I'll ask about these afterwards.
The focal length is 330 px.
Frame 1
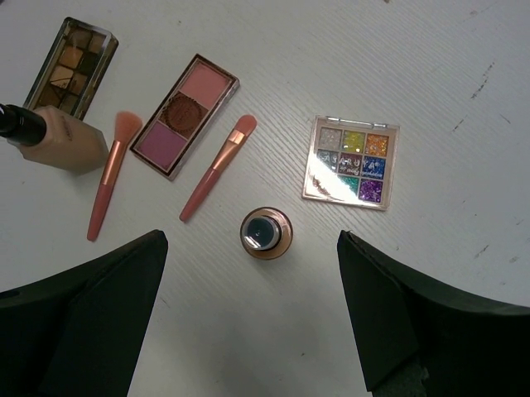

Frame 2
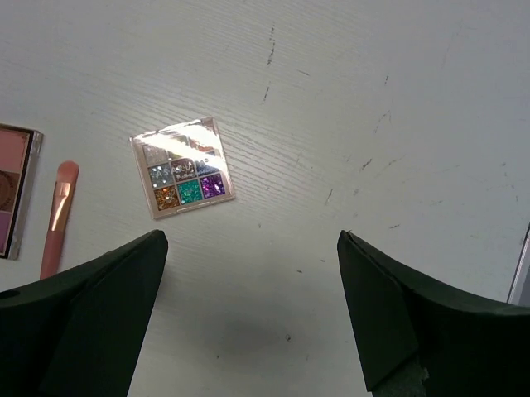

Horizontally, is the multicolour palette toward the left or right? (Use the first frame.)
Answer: Right.
